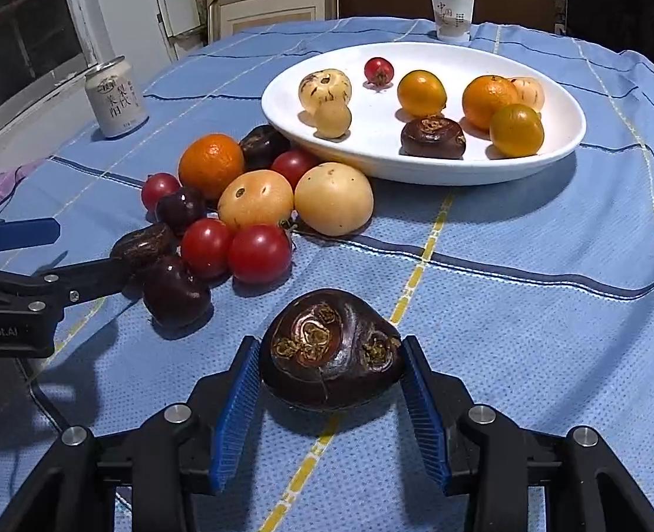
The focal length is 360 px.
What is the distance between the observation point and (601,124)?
254mm

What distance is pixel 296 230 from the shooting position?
20.4 cm

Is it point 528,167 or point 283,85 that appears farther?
point 283,85

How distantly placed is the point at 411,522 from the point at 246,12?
170.0 cm

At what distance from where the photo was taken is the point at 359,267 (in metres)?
0.179

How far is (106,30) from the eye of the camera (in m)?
0.998

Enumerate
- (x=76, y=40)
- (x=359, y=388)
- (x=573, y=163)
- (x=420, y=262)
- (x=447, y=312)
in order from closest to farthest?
1. (x=359, y=388)
2. (x=447, y=312)
3. (x=420, y=262)
4. (x=573, y=163)
5. (x=76, y=40)

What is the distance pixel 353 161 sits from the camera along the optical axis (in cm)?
18.9

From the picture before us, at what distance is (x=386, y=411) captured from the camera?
12.7cm

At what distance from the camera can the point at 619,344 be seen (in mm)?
117

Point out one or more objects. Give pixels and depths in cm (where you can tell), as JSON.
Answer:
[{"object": "dark brown chestnut", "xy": [332, 350], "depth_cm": 11.0}, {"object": "blue cloth", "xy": [564, 324], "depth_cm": 13.7}, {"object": "white plate", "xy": [558, 147]}]

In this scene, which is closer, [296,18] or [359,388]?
[359,388]

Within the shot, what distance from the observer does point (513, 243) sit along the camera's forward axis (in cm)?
17.6

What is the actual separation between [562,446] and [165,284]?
0.161 meters

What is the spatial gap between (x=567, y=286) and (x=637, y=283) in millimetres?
48

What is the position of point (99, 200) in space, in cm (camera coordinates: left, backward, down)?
(19.9, -26.8, -5.5)

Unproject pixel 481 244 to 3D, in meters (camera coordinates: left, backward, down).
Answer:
(-0.082, -0.179, -0.011)

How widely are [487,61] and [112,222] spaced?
37.5 cm
